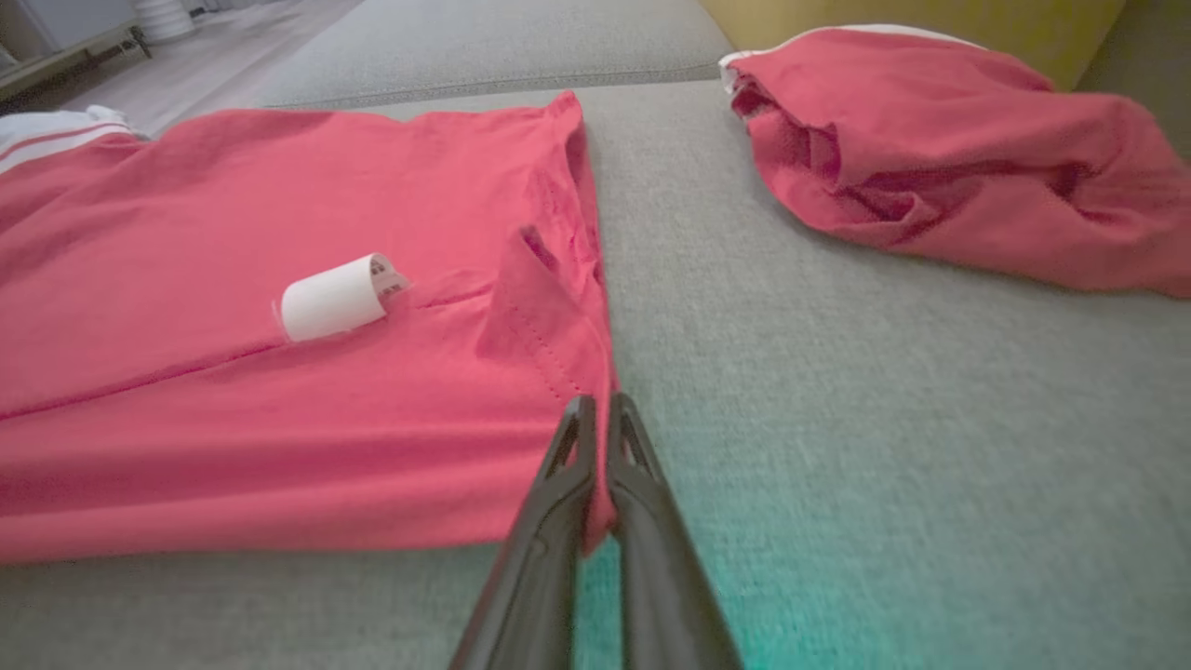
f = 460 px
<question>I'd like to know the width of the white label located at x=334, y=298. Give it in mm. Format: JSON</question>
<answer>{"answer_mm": 18}</answer>
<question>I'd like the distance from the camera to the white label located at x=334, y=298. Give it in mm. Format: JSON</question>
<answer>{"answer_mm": 129}</answer>
